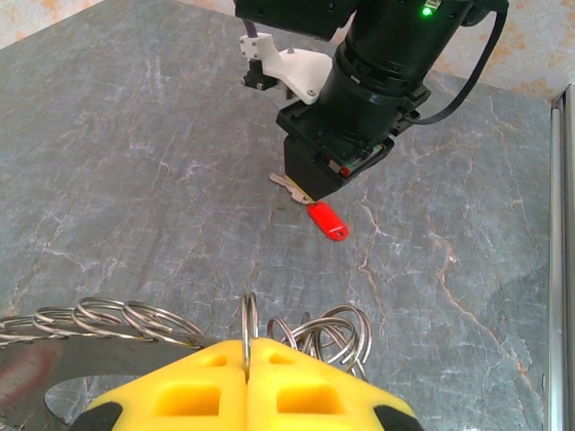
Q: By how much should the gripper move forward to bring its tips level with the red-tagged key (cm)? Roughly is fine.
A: The red-tagged key: 27 cm.
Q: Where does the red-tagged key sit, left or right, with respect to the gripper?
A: Right, that's it.
